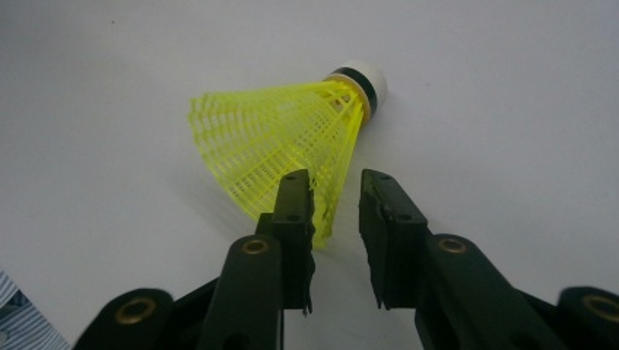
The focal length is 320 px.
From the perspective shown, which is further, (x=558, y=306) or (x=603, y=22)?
(x=603, y=22)

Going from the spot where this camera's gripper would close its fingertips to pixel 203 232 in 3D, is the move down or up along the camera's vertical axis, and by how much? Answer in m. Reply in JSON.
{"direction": "down", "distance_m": 0.018}

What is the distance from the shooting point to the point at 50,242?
0.136m

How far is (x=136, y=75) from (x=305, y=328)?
149 mm

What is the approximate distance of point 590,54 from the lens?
0.522 feet

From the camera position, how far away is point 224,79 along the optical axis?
162 mm

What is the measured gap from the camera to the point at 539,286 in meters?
0.122

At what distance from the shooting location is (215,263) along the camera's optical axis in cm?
13.0

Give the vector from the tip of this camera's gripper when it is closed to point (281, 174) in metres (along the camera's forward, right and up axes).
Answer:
(0.028, -0.021, 0.007)

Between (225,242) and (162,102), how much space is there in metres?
0.079

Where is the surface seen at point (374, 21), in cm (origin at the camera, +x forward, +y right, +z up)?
(17.2, 3.6, 8.4)

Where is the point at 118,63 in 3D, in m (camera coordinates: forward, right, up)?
(0.168, -0.101, 0.059)

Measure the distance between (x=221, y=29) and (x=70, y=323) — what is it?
15.4 centimetres

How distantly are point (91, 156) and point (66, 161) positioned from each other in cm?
1.2

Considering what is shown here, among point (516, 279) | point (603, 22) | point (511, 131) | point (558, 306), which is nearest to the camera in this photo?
point (558, 306)

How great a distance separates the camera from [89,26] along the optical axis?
0.583 feet

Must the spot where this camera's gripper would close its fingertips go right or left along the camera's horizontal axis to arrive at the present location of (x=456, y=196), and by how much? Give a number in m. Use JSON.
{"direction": "right", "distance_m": 0.054}

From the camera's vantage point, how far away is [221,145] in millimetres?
143

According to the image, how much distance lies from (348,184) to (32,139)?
0.505 feet

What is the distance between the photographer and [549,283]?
4.81 inches

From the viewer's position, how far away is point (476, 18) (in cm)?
17.0

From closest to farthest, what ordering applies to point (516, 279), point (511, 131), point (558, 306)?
point (558, 306), point (516, 279), point (511, 131)

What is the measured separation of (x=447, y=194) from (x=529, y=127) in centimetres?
5.3

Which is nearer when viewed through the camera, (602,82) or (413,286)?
(413,286)

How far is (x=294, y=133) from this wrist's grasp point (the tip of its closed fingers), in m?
0.040

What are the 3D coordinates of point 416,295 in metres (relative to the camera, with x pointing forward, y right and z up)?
(0.074, 0.025, -0.028)

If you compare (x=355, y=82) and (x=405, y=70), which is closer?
(x=355, y=82)
